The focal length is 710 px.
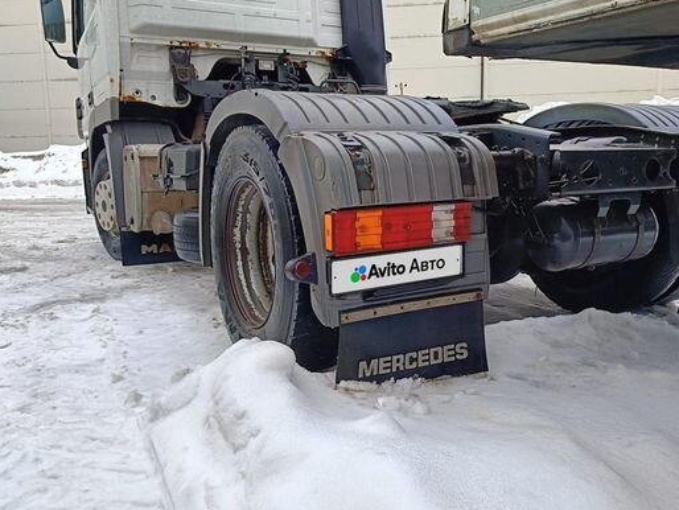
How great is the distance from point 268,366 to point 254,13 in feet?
10.4

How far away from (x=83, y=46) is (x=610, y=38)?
183 inches

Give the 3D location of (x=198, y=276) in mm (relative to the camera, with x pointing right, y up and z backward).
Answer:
(-1052, -162, -5412)

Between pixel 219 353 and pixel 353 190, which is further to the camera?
pixel 219 353

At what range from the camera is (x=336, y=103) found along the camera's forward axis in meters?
2.90

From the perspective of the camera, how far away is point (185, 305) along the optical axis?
14.6 ft

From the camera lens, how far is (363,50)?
5.18m

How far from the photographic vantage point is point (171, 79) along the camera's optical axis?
4.78 metres

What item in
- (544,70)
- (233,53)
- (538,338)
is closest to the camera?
(538,338)

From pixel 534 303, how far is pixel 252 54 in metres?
2.53

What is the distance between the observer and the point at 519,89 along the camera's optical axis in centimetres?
1456

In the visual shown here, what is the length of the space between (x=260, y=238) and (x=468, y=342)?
3.52ft

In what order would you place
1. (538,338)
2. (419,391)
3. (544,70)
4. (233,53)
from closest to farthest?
1. (419,391)
2. (538,338)
3. (233,53)
4. (544,70)

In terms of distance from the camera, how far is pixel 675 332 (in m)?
3.33

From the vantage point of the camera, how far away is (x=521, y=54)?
2890mm

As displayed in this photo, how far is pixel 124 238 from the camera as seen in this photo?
16.8 ft

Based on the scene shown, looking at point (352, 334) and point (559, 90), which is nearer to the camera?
point (352, 334)

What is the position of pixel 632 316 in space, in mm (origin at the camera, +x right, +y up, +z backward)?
(1504, -317, -3535)

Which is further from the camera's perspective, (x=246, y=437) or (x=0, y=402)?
(x=0, y=402)

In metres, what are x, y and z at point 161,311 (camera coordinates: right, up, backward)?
(-1.06, -0.33, -4.32)

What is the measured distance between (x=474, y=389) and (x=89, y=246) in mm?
5204

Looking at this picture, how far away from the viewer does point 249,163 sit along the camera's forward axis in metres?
3.04

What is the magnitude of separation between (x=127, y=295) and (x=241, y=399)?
2.67 metres
